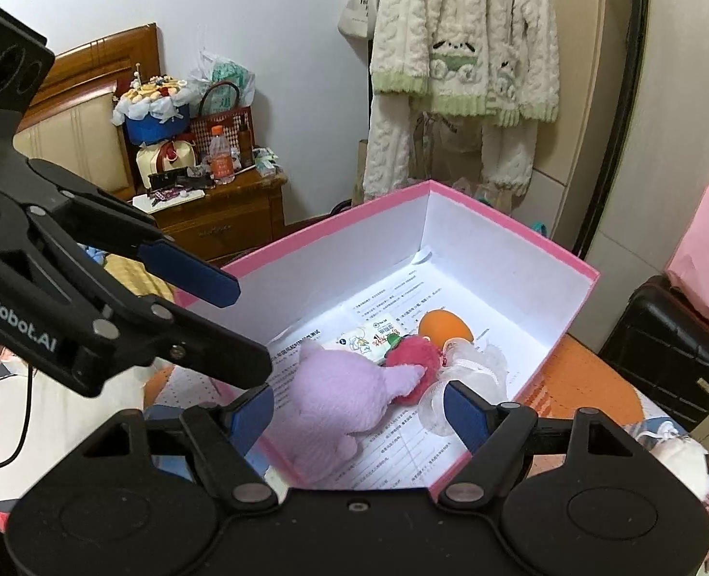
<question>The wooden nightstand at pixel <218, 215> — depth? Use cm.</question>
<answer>96.6 centimetres.</answer>
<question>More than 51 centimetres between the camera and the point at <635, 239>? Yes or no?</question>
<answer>Yes.</answer>
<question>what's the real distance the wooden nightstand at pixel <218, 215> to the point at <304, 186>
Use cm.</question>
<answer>57.5 centimetres.</answer>
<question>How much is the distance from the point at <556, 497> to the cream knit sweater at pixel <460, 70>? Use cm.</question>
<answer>89.4 centimetres.</answer>
